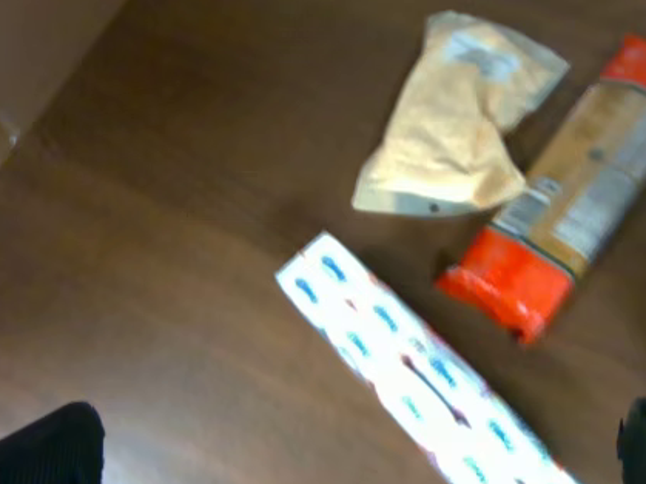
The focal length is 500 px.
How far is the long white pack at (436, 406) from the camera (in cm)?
33.0
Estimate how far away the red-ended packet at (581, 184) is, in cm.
41.5
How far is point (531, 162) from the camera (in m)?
0.454
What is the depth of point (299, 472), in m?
0.387
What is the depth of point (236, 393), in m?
0.411
